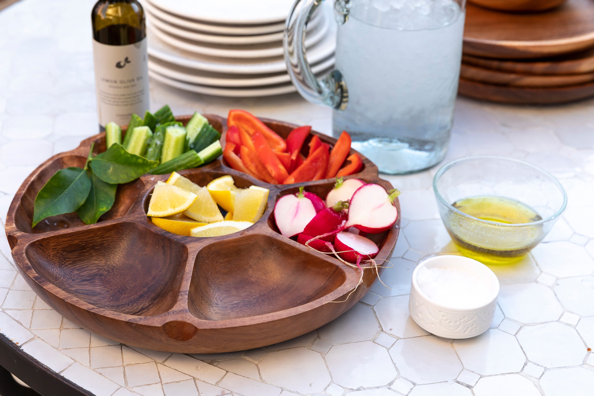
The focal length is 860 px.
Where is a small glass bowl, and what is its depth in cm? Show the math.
Position in the image: (496, 190)
Endpoints: (435, 196), (560, 215)
Size in pixels = sqrt((560 - 435)^2 + (215 - 196)^2) = 126 px
True size: about 12.1 cm
Depth = focal length * true size / size in pixels = 860 * 12.1 / 126 = 82.6 cm
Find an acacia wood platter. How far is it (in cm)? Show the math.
Position in the image: (184, 269)
Endpoints: (12, 251), (374, 281)
Size in pixels = sqrt((374 - 12)^2 + (281 - 251)^2) = 363 px
True size: about 30.6 cm
Depth = focal length * true size / size in pixels = 860 * 30.6 / 363 = 72.5 cm
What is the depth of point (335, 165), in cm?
84.1
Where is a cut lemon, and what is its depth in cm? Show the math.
Position in the image: (220, 228)
Endpoints: (190, 233), (253, 224)
Size in pixels = sqrt((253 - 190)^2 + (233 - 224)^2) = 64 px
True size: about 5.5 cm
Depth = focal length * true size / size in pixels = 860 * 5.5 / 64 = 73.9 cm
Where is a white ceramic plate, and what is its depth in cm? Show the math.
Position in the image: (237, 64)
Endpoints: (151, 55), (333, 51)
Size in pixels = sqrt((333 - 151)^2 + (55 - 51)^2) = 182 px
True size: about 20.8 cm
Depth = focal length * true size / size in pixels = 860 * 20.8 / 182 = 98.3 cm
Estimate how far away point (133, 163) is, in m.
0.813
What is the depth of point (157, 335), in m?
0.657
